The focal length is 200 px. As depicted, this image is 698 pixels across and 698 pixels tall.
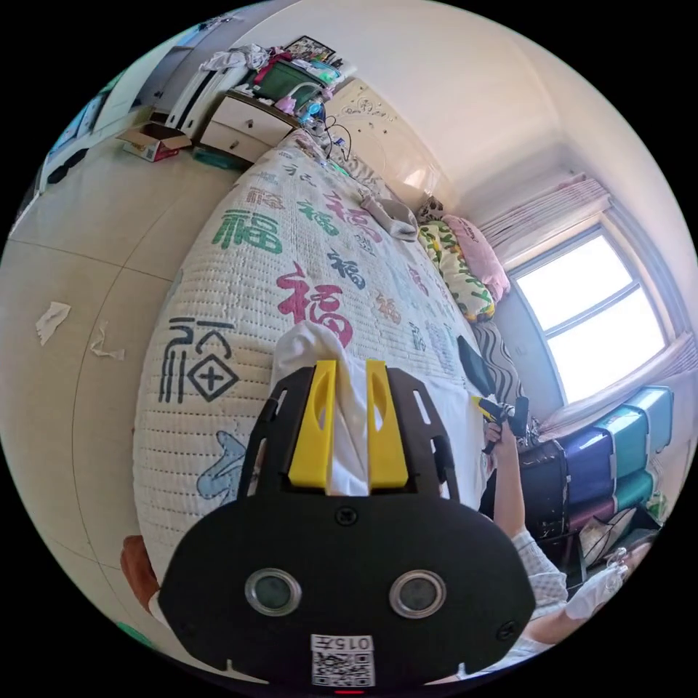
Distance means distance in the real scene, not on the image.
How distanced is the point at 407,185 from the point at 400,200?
0.584 feet

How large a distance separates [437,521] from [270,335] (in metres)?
0.187

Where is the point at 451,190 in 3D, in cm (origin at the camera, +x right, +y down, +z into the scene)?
(109.1, -178.3, 161.0)

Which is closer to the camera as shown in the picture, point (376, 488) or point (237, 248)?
point (376, 488)

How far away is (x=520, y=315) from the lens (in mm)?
1482

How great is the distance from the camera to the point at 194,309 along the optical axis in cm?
14.9

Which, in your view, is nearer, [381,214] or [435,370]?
[435,370]

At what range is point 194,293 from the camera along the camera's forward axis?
0.154 meters

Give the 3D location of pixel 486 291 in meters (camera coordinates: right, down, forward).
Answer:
(1.054, -0.496, 1.344)

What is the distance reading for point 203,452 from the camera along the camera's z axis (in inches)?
4.31

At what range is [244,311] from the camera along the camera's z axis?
0.578 feet

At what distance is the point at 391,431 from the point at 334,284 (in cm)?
27.1

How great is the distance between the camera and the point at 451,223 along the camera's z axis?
151.6 centimetres

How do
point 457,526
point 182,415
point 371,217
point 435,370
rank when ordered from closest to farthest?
point 457,526 < point 182,415 < point 435,370 < point 371,217

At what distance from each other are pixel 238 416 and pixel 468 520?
151mm

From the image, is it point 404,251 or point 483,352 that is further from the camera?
point 483,352

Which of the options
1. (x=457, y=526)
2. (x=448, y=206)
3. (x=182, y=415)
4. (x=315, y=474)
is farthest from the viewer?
(x=448, y=206)

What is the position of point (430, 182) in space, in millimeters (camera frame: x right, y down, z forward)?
(801, -1760, 1526)

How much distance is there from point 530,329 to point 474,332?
2.039 ft

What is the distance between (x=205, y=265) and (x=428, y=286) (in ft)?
2.668

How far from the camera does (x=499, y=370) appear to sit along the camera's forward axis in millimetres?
1304

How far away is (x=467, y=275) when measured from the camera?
136.9 cm

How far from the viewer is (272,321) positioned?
193 millimetres
